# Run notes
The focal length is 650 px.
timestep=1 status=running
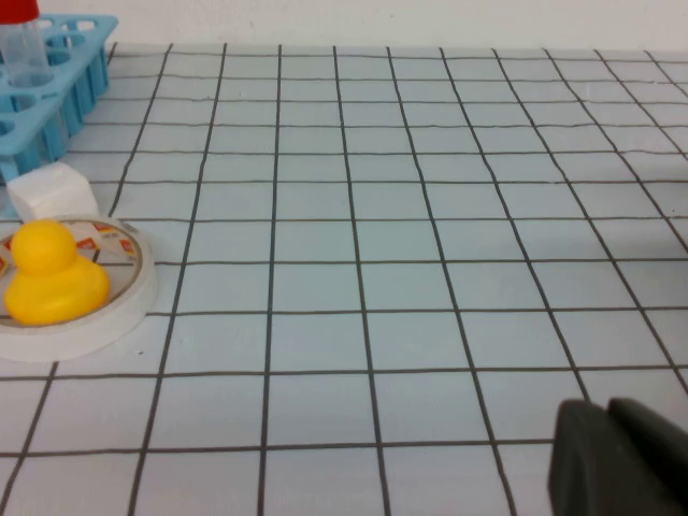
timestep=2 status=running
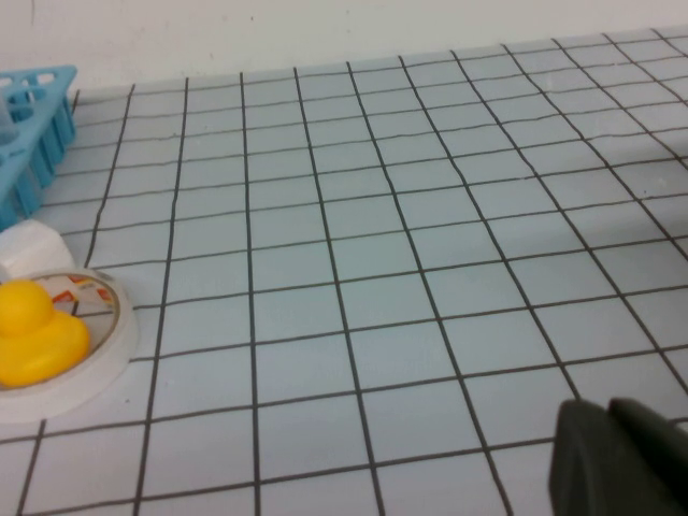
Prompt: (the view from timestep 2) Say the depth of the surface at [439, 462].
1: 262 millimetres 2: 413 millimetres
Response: 1

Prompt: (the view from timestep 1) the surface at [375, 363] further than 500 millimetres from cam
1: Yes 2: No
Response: 2

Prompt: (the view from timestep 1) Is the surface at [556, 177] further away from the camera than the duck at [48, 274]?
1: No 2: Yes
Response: 2

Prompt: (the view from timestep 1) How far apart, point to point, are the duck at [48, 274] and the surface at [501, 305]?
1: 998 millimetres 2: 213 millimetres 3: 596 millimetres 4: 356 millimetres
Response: 2

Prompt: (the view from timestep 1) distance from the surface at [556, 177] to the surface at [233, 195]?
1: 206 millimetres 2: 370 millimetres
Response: 1

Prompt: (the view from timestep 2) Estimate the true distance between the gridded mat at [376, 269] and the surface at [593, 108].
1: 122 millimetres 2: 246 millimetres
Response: 2

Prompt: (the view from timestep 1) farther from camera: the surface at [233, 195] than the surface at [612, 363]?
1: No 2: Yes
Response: 2

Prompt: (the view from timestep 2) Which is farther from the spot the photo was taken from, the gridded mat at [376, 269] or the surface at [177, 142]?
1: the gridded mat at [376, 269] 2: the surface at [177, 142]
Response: 2

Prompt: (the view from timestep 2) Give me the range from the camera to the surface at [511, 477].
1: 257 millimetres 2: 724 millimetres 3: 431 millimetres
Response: 1

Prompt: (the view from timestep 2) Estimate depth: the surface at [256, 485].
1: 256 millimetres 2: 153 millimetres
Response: 1

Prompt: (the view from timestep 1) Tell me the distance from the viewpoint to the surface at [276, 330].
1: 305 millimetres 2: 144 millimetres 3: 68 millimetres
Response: 1

